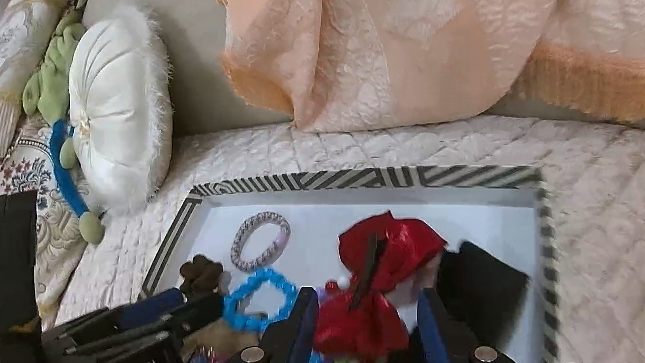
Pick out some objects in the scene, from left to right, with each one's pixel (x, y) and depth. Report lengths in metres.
- blue beaded bracelet: [237, 321], 0.186 m
- silver beaded bracelet: [273, 252], 0.240 m
- colorful beaded bracelet: [332, 287], 0.199 m
- red satin hair bow: [372, 329], 0.147 m

